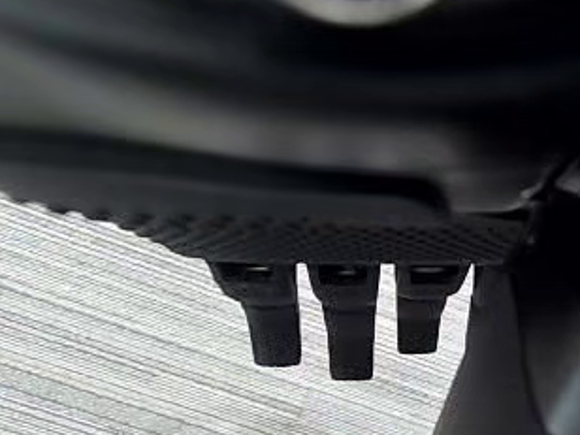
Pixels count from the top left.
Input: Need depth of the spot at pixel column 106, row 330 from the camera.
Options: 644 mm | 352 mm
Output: 644 mm
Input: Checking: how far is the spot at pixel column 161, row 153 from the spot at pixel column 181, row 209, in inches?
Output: 0.5 in
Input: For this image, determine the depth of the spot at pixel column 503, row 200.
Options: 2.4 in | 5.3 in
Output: 2.4 in
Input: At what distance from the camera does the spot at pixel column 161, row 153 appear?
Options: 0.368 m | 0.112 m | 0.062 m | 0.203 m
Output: 0.062 m
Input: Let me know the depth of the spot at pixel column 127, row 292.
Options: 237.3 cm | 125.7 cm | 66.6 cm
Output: 66.6 cm
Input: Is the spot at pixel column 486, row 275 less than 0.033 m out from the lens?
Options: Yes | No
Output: No
